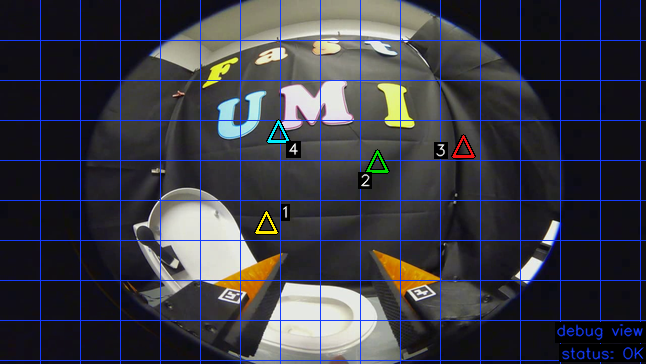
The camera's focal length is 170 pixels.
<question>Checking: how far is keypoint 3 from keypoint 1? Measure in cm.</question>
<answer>112.1 cm</answer>
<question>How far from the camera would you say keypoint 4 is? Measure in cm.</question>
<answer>73.6 cm</answer>
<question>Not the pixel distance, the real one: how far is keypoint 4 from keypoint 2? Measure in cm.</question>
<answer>49.9 cm</answer>
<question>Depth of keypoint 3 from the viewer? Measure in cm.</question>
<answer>63.6 cm</answer>
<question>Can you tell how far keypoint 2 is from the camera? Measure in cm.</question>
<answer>73.5 cm</answer>
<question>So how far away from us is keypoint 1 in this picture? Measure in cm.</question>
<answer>75.3 cm</answer>
